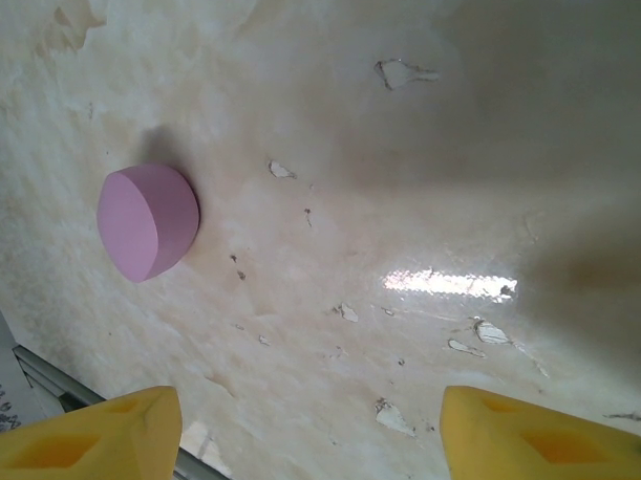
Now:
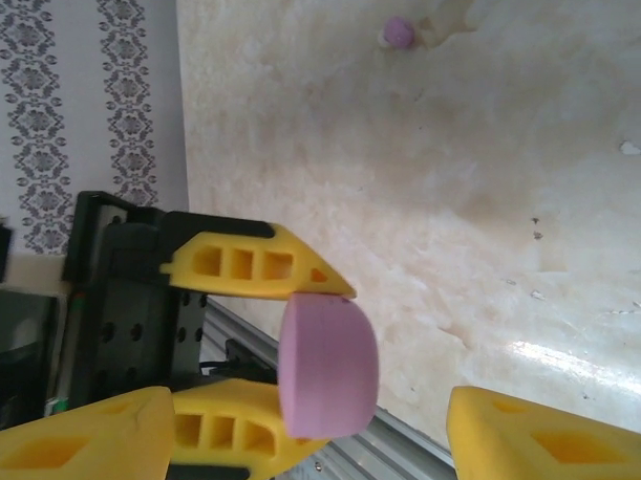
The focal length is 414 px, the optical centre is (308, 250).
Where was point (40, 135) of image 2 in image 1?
out of view
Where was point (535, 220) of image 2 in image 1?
[233, 258]
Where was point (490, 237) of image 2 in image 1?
[206, 278]
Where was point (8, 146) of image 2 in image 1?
out of view
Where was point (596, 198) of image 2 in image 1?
[271, 230]
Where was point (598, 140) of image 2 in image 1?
[251, 161]
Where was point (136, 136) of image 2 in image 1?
out of view
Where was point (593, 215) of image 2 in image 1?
[275, 250]
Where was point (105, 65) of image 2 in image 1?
out of view
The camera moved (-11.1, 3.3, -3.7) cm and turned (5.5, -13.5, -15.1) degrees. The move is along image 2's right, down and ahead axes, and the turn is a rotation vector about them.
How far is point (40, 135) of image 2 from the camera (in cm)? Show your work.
Same point in image 1: out of view, so can't triangulate
Estimated depth ~ 61.8 cm
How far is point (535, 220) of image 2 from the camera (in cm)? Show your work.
Same point in image 1: (233, 258)
Lens distortion: small
With the camera's turn undone = (233, 258) rotated by (-5.5, 13.5, 15.1) degrees = (325, 290)
Shift in x = 325 - 535 = -210 px
Pixels from centre = 325 - 308 = 17 px
Depth = (focal length * move right - pixels from centre * move ahead) / shift = (414 * (-11.1) - 17 * (-3.7)) / (-210) = (-4595.4 - (-62.9)) / (-210) = -4532.5 / (-210) = 21.6 cm
